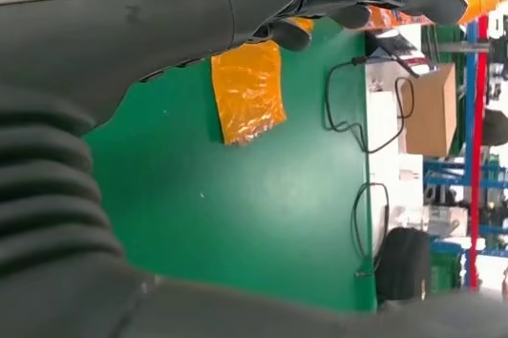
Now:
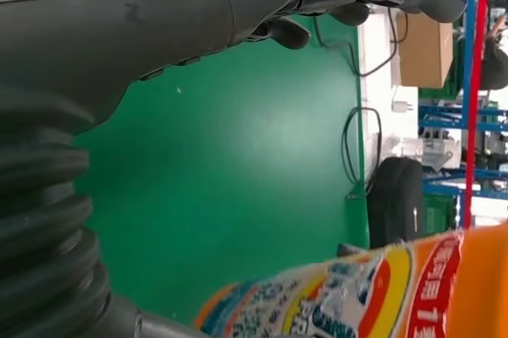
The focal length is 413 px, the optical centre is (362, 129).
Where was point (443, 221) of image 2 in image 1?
[448, 279]
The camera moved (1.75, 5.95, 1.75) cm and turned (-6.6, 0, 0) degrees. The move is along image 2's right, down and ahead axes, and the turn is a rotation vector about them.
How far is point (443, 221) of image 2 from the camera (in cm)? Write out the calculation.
In image 1: (448, 279)
Lens distortion: small
With the camera's turn undone = (448, 279) rotated by (6.6, 0, 0) degrees = (445, 227)
Disparity in y = 227 - 221 = 6 px, too small to triangulate
Depth ≈ 300.2 cm
